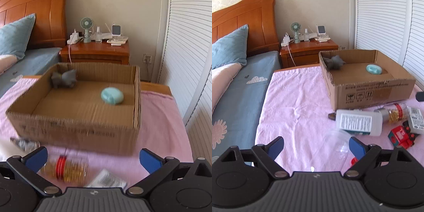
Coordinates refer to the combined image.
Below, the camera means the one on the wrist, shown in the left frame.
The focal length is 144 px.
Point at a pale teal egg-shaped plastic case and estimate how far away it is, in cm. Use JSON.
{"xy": [112, 95], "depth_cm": 33.4}
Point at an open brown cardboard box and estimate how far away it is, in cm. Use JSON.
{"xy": [79, 131], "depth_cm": 22.6}
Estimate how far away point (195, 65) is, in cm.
55.3
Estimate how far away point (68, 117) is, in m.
0.315
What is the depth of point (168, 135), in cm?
28.2
